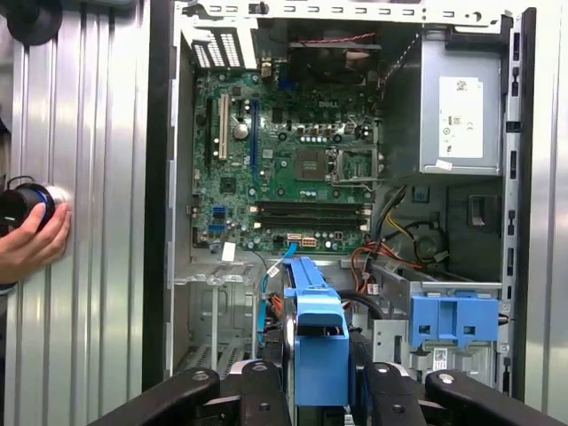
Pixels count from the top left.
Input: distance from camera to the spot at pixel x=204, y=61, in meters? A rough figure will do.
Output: The camera is 0.45 m from the spot at pixel x=204, y=61.
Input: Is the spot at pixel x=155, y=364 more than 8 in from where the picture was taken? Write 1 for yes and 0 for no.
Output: 1
